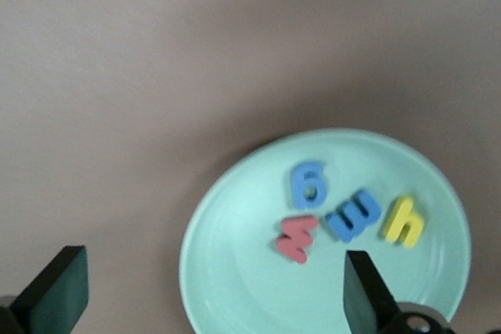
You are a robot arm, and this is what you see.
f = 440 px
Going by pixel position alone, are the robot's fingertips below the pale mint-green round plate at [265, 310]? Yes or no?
no
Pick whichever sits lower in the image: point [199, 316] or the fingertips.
point [199, 316]
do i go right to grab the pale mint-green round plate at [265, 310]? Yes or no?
yes
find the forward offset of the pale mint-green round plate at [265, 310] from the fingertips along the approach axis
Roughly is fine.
15 centimetres
